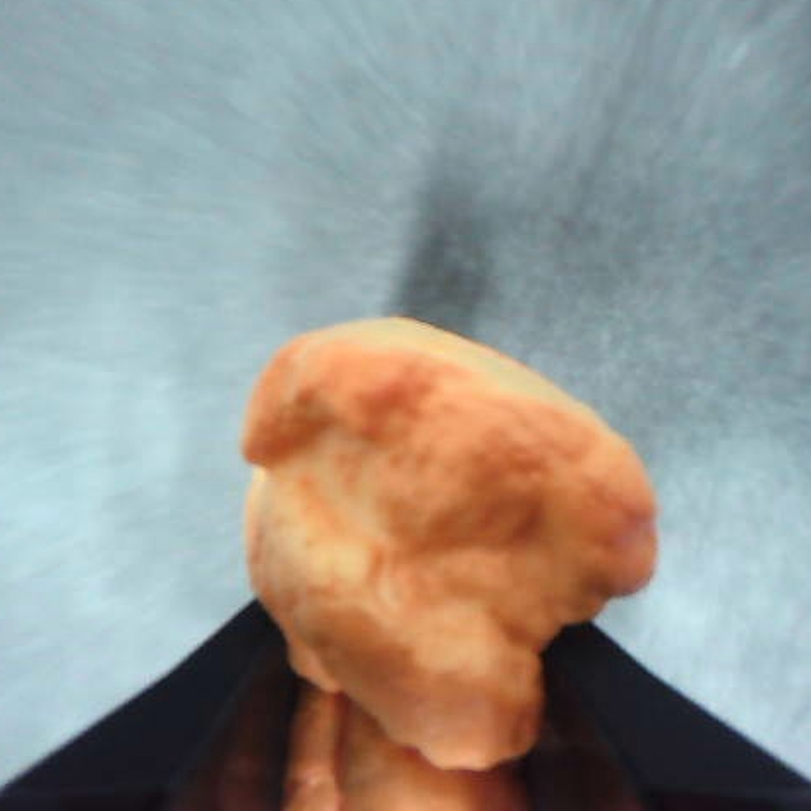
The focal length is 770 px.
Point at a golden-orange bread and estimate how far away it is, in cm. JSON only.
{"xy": [448, 511], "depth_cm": 7.9}
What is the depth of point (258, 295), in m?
0.148
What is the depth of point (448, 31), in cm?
13.1
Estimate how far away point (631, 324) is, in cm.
14.1
